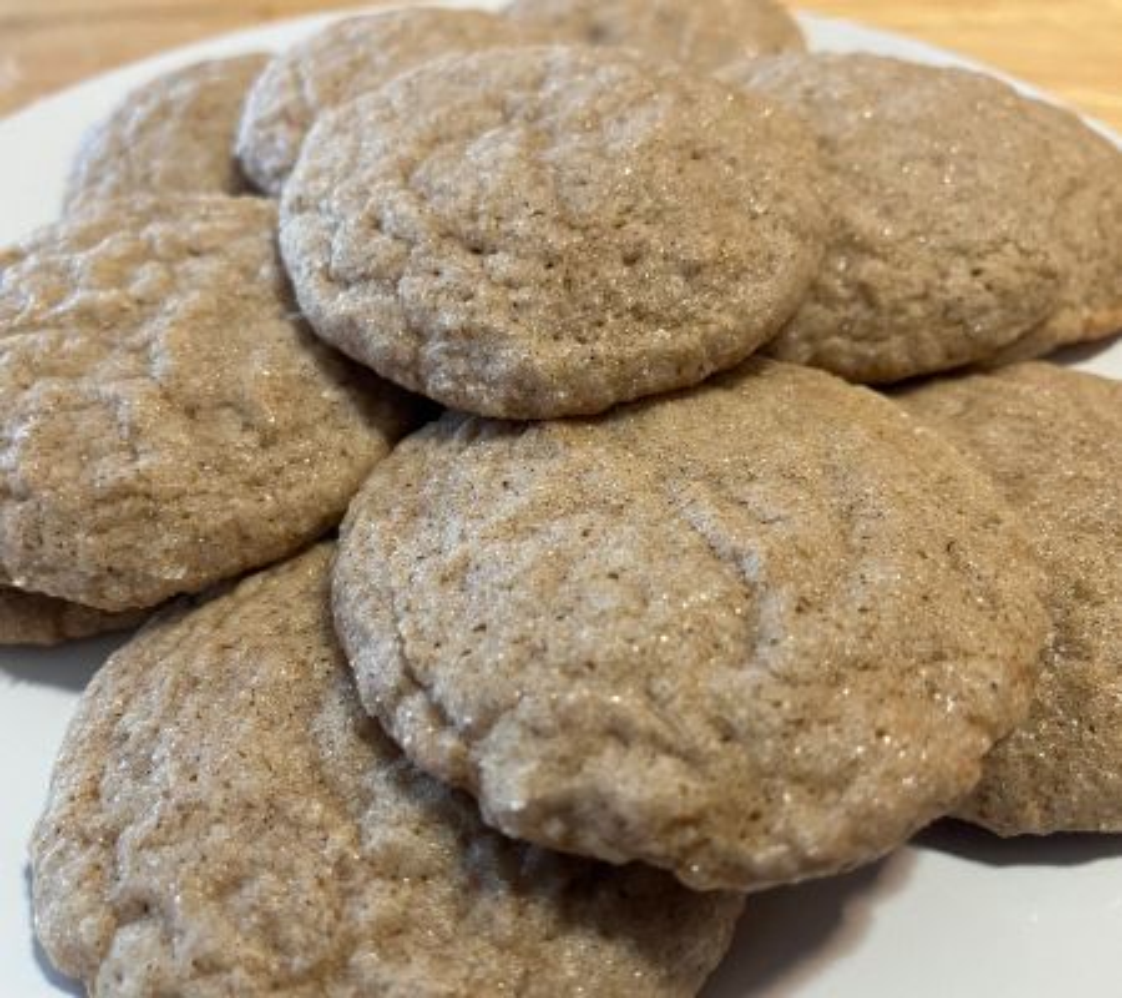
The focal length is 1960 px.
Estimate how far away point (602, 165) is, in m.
0.226
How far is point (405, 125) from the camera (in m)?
0.239
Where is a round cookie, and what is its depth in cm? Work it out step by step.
Location: (694, 622)
Opposite edges: (335, 602), (1043, 642)
Span in the image = √((1043 - 335)² + (642 - 602)²) = 709 px
Actual span ≈ 7.3 cm
Distance = focal length · actual span / span in the image = 1960 · 7.3 / 709 = 20.2 cm
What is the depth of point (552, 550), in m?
0.206
